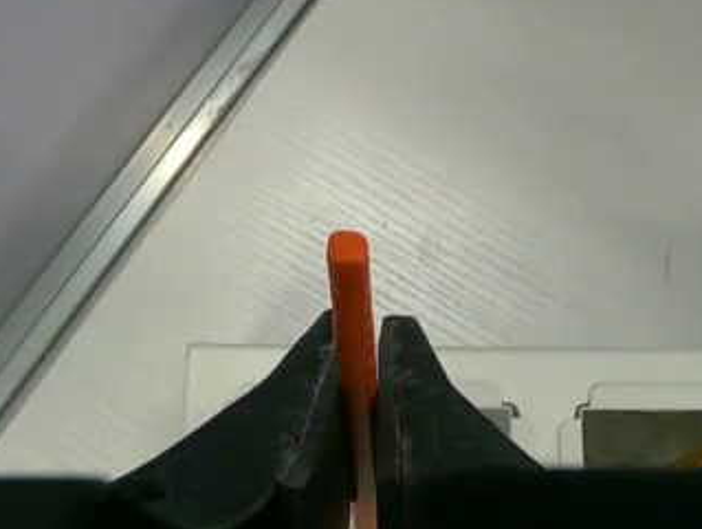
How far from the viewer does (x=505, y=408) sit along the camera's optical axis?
0.221 m

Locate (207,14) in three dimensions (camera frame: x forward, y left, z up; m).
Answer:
(0.369, 0.061, 0.107)

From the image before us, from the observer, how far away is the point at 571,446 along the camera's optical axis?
22.1 centimetres

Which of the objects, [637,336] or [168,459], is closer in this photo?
[168,459]

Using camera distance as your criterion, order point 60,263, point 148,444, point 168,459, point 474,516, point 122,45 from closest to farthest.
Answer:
point 474,516
point 168,459
point 122,45
point 148,444
point 60,263

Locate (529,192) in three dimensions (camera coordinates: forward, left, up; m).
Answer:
(0.370, -0.078, 0.031)

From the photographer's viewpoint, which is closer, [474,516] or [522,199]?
[474,516]

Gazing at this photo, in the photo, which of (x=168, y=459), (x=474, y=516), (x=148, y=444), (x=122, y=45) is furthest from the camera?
(x=148, y=444)

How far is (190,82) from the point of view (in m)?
0.379

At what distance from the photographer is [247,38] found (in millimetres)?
387

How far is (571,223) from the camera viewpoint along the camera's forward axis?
36.8cm

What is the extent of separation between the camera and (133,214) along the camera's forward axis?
0.367m

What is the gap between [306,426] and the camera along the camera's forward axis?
0.315 ft

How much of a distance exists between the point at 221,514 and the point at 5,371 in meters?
0.312

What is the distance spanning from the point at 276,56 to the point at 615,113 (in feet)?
0.504

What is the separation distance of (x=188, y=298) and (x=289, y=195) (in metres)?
0.059

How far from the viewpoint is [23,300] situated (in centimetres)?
37.0

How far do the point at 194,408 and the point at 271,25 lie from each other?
22.4 cm

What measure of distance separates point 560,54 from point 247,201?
0.511 ft

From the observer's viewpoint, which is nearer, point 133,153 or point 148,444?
point 148,444

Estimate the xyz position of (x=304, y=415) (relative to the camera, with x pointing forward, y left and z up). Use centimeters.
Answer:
(9.9, 0.5, -1.7)

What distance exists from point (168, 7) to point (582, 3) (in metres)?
0.188

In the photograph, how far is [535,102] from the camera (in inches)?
14.90
